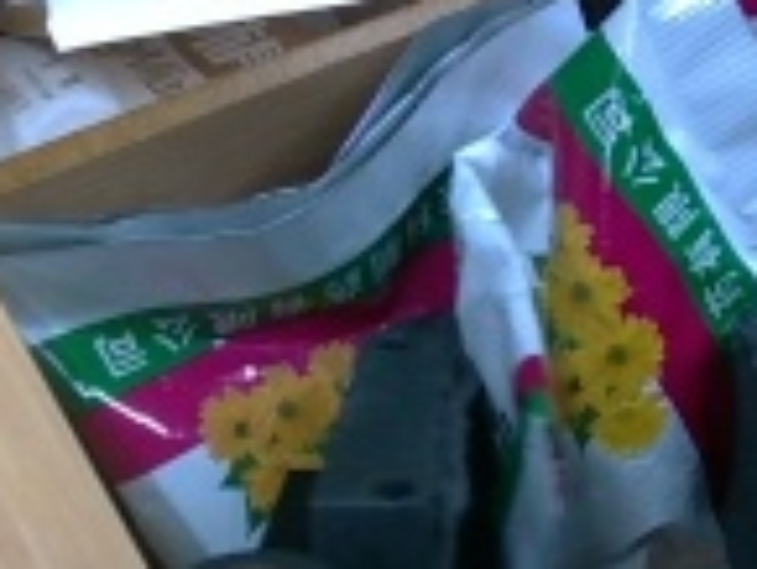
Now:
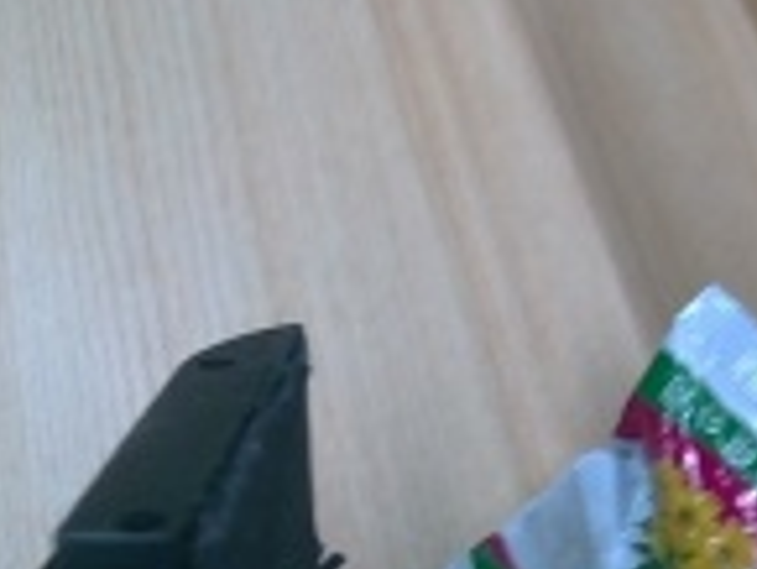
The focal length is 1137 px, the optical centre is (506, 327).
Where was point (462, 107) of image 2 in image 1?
out of view
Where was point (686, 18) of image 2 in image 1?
out of view
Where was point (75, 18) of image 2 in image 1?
out of view
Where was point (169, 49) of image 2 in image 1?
out of view
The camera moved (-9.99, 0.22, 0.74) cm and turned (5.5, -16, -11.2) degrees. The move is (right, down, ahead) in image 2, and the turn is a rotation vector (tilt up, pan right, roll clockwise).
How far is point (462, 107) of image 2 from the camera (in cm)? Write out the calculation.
In image 1: out of view, so can't triangulate
Depth by eye ≈ 18.1 cm
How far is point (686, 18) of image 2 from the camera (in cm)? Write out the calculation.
In image 1: out of view, so can't triangulate
Depth by eye ≈ 19.2 cm
